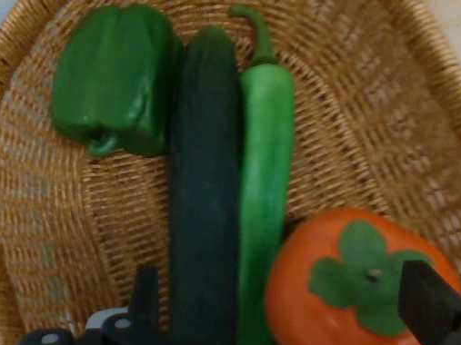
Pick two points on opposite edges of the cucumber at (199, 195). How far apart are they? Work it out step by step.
True span ≈ 3.4 cm
Endpoints: (171, 195), (238, 195)
Span in pixels = 238 − 171 = 67 px
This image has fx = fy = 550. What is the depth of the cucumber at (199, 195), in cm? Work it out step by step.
Distance = focal length × true span ÷ span in pixels = 550 × 3.4 ÷ 67 = 27.9 cm
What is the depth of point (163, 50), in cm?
30.1
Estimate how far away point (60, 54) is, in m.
0.336
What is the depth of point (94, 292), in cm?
33.5
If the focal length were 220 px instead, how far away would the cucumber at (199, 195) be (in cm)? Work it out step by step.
Distance = focal length × true span ÷ span in pixels = 220 × 3.4 ÷ 67 = 11.2 cm
